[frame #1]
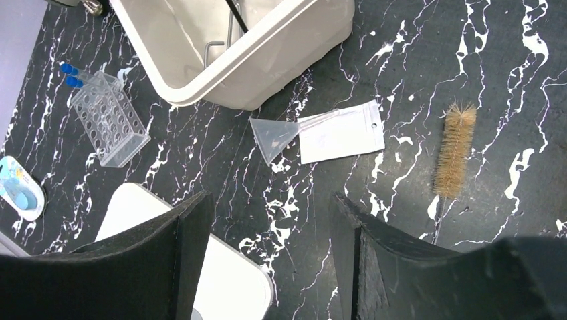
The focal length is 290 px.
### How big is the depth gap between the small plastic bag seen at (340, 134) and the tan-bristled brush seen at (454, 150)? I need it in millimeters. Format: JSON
{"value_mm": 53}

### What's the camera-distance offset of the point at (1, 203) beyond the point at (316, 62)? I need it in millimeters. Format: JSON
{"value_mm": 203}

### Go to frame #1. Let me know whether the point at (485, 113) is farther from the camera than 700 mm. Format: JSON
{"value": false}

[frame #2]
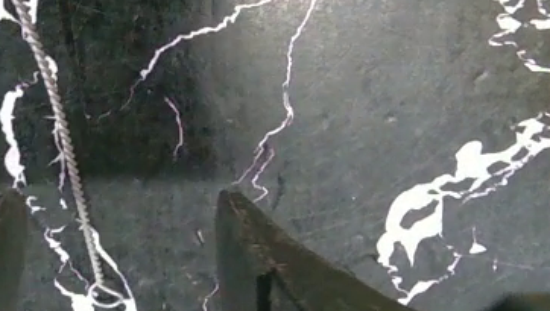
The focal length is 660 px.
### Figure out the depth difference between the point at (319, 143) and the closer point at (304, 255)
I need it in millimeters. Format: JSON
{"value_mm": 59}

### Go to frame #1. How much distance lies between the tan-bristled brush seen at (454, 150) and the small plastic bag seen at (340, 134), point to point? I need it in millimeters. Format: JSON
{"value_mm": 118}

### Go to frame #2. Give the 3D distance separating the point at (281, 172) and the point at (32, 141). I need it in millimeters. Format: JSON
{"value_mm": 61}

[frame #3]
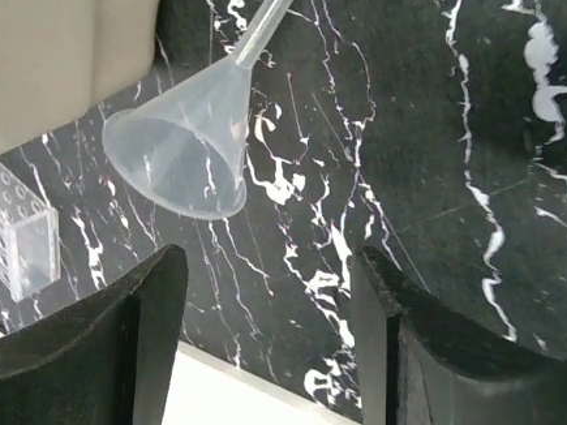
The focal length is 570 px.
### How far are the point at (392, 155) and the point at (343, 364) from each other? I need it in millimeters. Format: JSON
{"value_mm": 115}

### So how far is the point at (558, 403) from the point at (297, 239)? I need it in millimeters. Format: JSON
{"value_mm": 213}

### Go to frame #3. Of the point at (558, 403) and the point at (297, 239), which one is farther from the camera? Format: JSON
{"value": "point at (297, 239)"}

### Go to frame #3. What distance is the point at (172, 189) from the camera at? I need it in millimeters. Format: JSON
{"value_mm": 211}

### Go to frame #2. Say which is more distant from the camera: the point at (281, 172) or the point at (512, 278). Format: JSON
{"value": "point at (512, 278)"}

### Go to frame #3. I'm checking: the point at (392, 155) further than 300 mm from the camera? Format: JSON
{"value": false}

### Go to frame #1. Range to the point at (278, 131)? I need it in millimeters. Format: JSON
{"value_mm": 367}

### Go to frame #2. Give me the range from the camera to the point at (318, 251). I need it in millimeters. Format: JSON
{"value_mm": 184}

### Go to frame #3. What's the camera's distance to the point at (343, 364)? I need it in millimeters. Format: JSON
{"value_mm": 270}

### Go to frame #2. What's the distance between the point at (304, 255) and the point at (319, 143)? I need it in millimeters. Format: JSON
{"value_mm": 62}

